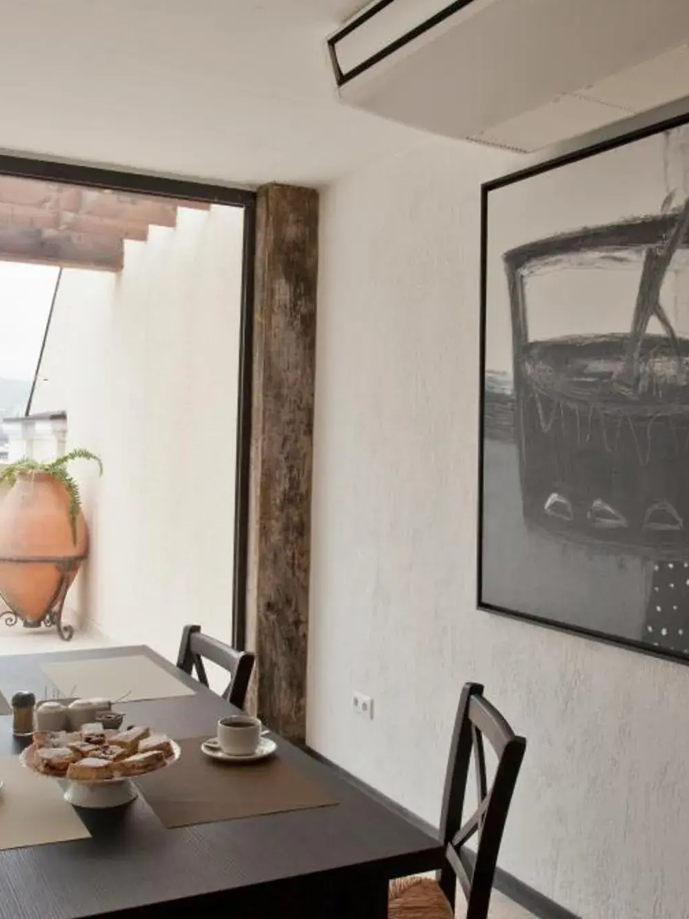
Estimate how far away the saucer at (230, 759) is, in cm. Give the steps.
Opposite edges: (200, 750), (277, 747)
Physical size: about 15.3 cm
Size in the image = sqrt((277 - 200)^2 + (750 - 747)^2) = 77 px
Focal length: about 1010 px
Distance = focal length * physical size / size in the image = 1010 * 15.3 / 77 = 200.7 cm
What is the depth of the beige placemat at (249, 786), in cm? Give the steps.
Opposite edges: (155, 815), (333, 789)
Physical size: about 32.3 cm
Size in the image = sqrt((333 - 155)^2 + (815 - 789)^2) = 180 px
Distance = focal length * physical size / size in the image = 1010 * 32.3 / 180 = 181.2 cm
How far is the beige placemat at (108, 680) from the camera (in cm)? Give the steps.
Opposite edges: (56, 696), (185, 684)
Physical size: about 33.3 cm
Size in the image = sqrt((185 - 56)^2 + (696 - 684)^2) = 130 px
Distance = focal length * physical size / size in the image = 1010 * 33.3 / 130 = 258.7 cm
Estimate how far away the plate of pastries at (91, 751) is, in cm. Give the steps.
Opposite edges: (21, 755), (179, 754)
Physical size: about 26.6 cm
Size in the image = sqrt((179 - 21)^2 + (755 - 754)^2) = 158 px
Distance = focal length * physical size / size in the image = 1010 * 26.6 / 158 = 170.0 cm
